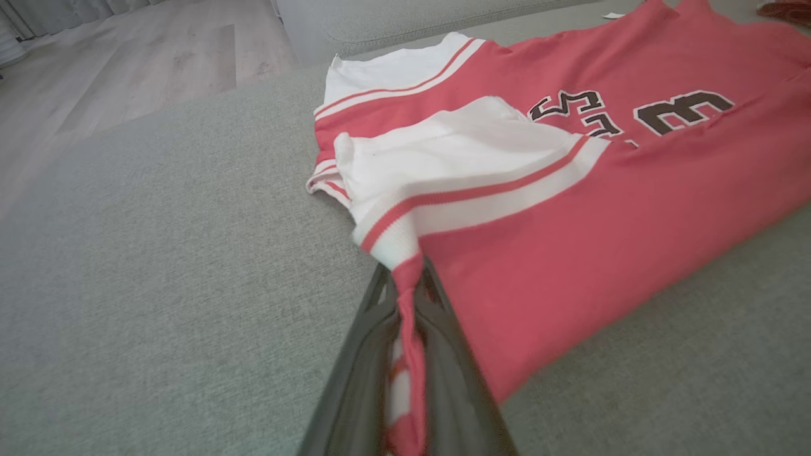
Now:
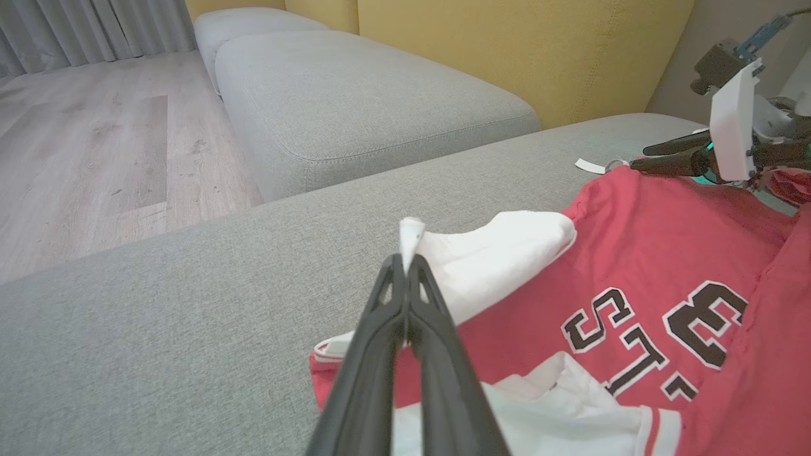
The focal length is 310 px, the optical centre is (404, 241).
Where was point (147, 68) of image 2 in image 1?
[215, 0]
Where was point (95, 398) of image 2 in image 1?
[181, 154]
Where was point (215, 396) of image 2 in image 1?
[257, 148]
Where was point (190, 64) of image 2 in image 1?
out of view
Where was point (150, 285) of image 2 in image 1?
[217, 105]
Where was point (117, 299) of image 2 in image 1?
[195, 113]
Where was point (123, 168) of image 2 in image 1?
[201, 89]
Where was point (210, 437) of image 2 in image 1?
[251, 165]
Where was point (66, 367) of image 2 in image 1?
[163, 144]
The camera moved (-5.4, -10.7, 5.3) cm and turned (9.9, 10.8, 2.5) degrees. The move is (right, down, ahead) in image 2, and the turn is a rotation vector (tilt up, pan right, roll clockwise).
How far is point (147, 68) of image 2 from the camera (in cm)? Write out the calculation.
Same point in image 1: (215, 0)
Lens distortion: too large to triangulate
Depth ≈ 216.6 cm
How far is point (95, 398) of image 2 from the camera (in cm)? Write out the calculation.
Same point in image 1: (181, 154)
Lens distortion: too large to triangulate
Depth ≈ 15.8 cm
